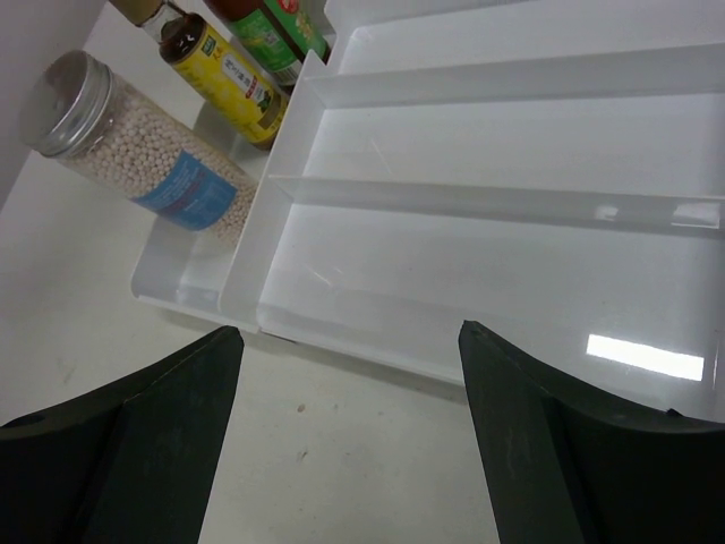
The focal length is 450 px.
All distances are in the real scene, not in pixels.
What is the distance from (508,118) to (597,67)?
5.4 centimetres

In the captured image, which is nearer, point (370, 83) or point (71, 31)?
point (370, 83)

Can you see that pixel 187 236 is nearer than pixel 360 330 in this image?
No

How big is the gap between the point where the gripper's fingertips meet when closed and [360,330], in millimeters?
125

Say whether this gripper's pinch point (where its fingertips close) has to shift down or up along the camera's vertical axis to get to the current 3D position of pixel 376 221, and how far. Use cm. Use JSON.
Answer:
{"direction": "up", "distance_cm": 5.5}

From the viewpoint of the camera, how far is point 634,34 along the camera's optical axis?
25.6 cm

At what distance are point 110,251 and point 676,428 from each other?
46.6cm

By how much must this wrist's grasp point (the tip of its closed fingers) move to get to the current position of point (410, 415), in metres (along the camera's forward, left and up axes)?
(0.096, -0.030, -0.058)

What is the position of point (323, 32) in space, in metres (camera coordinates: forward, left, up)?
(0.374, 0.035, 0.206)

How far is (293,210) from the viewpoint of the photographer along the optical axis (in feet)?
1.072

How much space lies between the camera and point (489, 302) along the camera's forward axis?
0.244m

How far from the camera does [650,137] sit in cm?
23.4

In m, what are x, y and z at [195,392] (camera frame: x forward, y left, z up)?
(0.108, 0.041, -0.028)

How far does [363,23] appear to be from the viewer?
13.98 inches

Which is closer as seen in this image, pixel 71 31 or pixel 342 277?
pixel 342 277

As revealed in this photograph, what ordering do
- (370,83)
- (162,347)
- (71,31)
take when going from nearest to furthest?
(370,83), (162,347), (71,31)

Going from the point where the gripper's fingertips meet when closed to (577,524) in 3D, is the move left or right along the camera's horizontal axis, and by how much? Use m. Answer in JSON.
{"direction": "right", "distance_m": 0.039}

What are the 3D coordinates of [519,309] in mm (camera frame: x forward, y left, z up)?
(236, -82, -18)

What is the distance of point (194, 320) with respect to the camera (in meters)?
0.344

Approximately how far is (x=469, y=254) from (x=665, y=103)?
130 millimetres

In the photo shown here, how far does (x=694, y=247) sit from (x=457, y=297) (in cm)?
11.6

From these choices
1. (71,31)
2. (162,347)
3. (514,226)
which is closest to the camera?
(514,226)

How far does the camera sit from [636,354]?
0.206 metres

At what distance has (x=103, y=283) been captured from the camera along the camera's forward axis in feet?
1.353

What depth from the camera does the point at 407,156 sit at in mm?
299

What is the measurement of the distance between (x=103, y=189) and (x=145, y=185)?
25.7cm

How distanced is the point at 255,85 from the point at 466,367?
0.262 meters
